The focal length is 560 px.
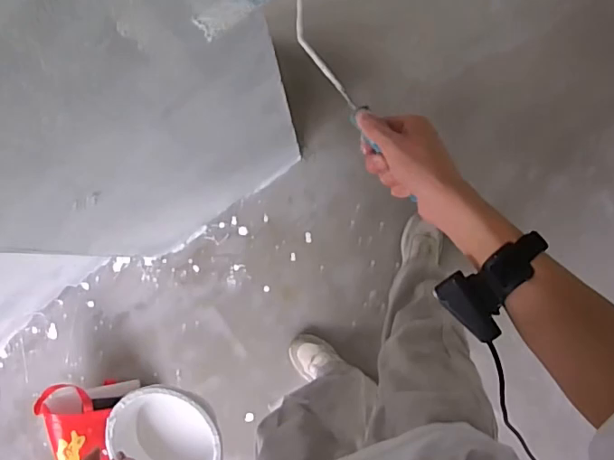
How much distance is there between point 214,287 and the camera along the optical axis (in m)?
1.568

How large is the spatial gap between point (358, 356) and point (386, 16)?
1.054 metres

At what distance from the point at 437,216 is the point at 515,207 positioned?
1.176 meters

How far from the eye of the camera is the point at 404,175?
511 millimetres

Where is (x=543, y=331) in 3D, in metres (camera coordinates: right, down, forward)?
(0.198, 0.087, 0.431)

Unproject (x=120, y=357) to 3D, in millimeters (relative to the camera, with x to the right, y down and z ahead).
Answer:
(-562, 389, 1585)

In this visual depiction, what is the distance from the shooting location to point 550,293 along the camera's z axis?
1.409ft

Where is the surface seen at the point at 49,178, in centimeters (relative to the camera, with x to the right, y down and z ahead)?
(-32.8, -6.4, 65.3)

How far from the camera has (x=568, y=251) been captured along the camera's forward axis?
153.8cm

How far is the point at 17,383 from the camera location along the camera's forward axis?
154.2 centimetres

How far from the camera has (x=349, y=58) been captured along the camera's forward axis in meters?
1.657

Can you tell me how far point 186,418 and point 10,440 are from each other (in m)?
1.167

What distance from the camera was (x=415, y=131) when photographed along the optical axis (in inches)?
20.55

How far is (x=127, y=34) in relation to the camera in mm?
501

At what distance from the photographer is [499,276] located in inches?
17.87
